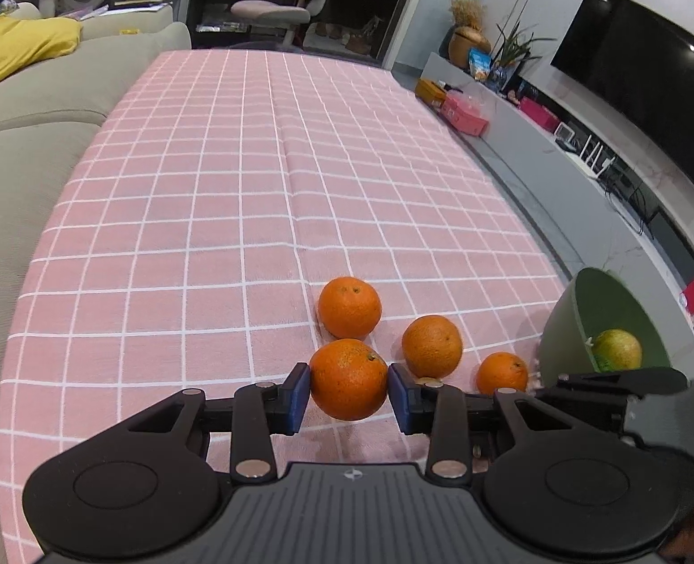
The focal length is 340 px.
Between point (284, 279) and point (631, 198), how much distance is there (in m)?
1.778

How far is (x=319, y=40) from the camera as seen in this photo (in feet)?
9.109

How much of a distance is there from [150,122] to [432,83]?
7.408ft

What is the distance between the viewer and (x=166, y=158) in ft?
1.065

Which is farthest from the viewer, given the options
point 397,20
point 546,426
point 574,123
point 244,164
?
point 397,20

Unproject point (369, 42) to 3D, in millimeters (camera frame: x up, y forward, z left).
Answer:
(2412, 2714, -212)

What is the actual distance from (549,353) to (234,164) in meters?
0.374

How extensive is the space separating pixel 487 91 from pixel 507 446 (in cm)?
227.7

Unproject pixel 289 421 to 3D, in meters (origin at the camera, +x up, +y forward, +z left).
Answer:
(-0.044, 0.097, 0.018)

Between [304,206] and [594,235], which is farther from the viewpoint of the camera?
[594,235]

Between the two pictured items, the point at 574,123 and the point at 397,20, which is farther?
the point at 397,20

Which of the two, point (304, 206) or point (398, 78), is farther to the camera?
point (398, 78)

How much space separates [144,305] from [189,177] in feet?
0.529

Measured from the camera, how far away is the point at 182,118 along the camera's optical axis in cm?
39.0

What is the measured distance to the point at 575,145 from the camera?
1.415 meters

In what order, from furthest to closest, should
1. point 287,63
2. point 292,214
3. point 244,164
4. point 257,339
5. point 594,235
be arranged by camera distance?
1. point 594,235
2. point 287,63
3. point 244,164
4. point 292,214
5. point 257,339

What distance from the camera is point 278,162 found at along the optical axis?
36.7 centimetres

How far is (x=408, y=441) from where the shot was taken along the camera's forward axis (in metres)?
0.207

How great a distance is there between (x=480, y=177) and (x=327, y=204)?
0.306m

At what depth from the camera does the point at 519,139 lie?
1.587 metres

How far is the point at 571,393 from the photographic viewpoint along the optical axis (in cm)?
14.6

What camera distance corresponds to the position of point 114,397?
6.61 inches

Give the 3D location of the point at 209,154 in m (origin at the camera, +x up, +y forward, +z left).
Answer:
(0.151, 0.347, 0.161)
